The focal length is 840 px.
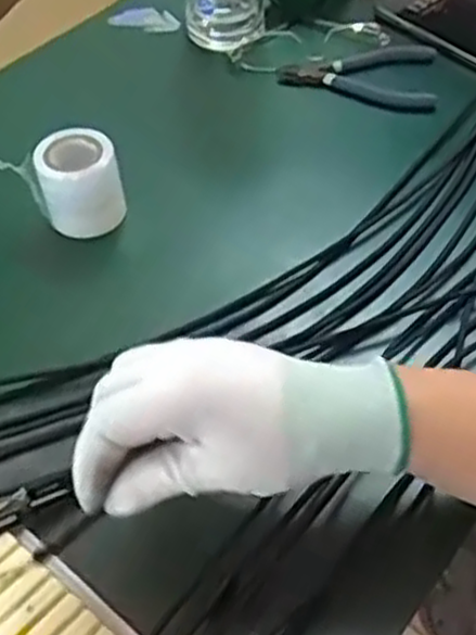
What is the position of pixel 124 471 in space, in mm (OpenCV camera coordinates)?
(-49, 67, 373)

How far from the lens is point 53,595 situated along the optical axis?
40.4cm

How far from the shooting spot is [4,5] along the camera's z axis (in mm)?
1791

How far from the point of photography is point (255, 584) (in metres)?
0.400

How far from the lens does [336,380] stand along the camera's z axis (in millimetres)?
375

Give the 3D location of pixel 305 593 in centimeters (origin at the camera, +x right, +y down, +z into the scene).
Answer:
(3.2, 13.0, 39.9)

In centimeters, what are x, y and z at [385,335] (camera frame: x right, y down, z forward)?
(8.9, 1.1, 49.9)

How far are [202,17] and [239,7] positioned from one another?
0.037 metres

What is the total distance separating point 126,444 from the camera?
36.4 cm

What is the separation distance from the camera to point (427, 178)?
1.922 ft

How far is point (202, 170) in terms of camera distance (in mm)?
679

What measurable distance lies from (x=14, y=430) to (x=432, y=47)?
44.5cm

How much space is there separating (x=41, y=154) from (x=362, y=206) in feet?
0.814

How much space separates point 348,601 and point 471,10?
1.769 ft

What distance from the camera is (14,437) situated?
0.466 meters

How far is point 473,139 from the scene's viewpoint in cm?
59.5
